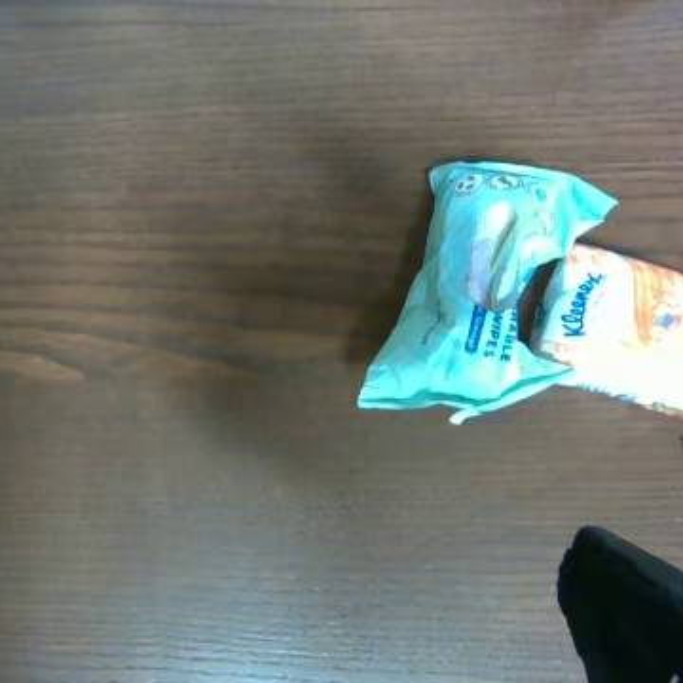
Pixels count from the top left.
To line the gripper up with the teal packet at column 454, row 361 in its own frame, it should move 2.8in to the right and 1.3in down.
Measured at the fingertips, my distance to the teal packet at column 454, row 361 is 6.0in.
